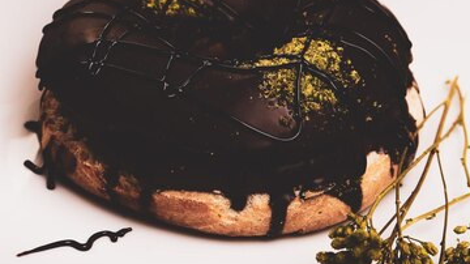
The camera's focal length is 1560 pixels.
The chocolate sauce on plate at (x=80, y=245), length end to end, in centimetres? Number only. 3.4
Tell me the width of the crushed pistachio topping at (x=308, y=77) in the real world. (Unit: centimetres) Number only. 3.2
